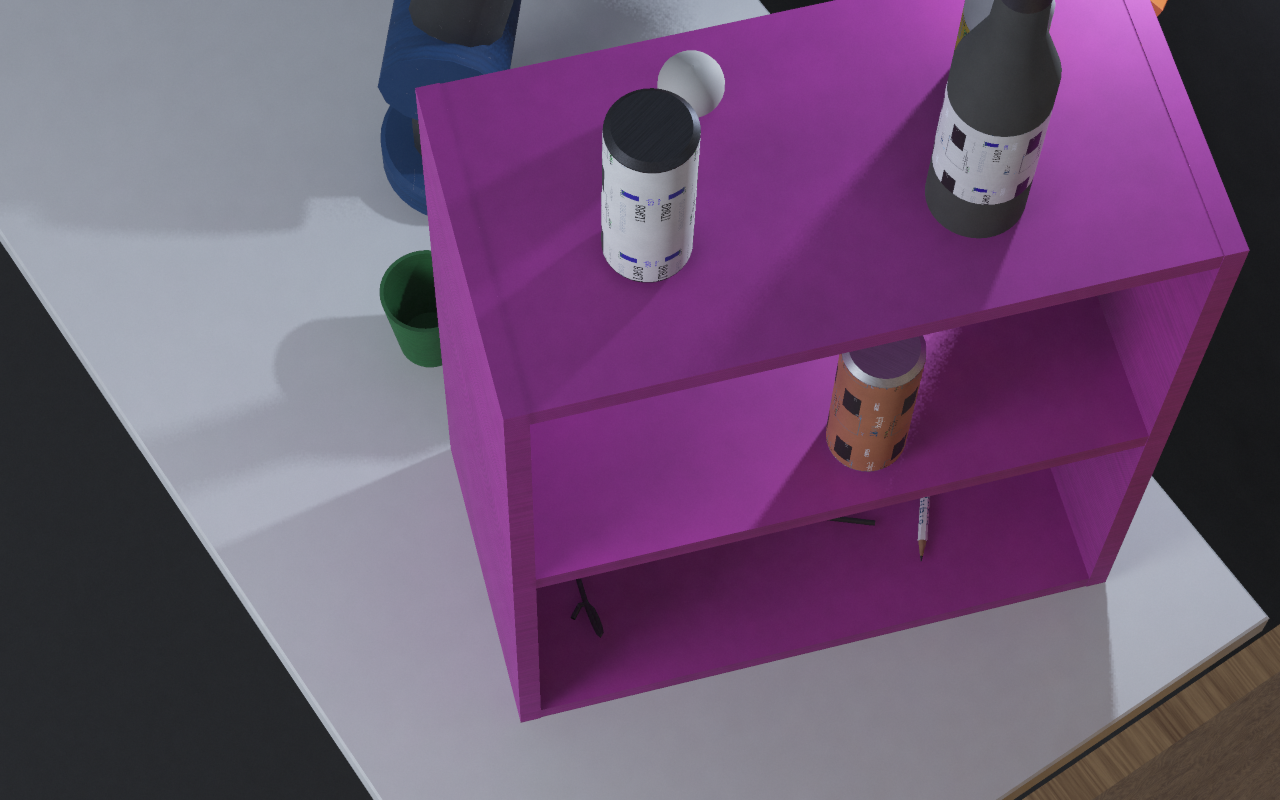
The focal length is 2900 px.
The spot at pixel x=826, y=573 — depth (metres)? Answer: Its depth is about 2.13 metres.
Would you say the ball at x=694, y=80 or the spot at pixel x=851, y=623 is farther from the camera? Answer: The more distant is the spot at pixel x=851, y=623.
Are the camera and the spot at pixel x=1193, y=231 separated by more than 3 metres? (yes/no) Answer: No
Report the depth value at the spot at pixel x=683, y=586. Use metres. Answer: About 2.13 metres from the camera.
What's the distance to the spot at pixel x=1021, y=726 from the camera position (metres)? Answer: I'd say 2.10 metres.
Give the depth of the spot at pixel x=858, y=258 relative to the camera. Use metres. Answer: I'd say 1.68 metres.
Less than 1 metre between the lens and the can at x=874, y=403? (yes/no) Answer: No
